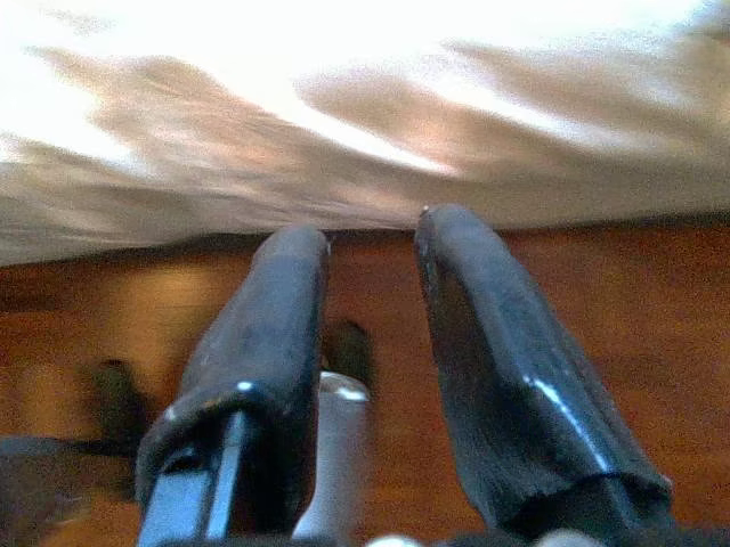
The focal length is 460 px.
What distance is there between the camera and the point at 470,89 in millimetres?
266

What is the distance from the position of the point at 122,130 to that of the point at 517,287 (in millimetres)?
274

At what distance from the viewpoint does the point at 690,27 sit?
0.254 meters

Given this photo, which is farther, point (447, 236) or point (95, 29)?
point (95, 29)

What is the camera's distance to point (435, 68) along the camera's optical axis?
0.261m

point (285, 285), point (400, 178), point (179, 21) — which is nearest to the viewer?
point (285, 285)

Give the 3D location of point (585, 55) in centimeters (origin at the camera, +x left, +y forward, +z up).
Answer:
(-13.0, 25.9, 12.4)

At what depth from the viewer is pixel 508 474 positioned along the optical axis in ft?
0.199

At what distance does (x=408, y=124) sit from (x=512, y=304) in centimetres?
23.3

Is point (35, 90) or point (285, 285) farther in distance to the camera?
point (35, 90)

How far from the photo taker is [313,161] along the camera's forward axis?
0.943ft

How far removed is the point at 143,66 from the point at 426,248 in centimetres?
24.5

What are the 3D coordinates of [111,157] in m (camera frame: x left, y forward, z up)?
(0.152, 0.277, 0.069)

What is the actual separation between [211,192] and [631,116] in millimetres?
270

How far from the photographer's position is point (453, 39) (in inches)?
10.10

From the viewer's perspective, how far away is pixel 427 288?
8.8 cm

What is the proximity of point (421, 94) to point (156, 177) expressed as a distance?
0.564 feet

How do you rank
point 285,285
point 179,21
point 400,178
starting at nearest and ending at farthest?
point 285,285
point 179,21
point 400,178

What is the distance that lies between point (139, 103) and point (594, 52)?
26.4 cm

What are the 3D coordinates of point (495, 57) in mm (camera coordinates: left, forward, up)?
(-78, 259, 123)

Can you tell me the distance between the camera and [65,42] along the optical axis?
0.260 meters

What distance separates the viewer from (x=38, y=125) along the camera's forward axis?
272 millimetres

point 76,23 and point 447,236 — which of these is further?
point 76,23
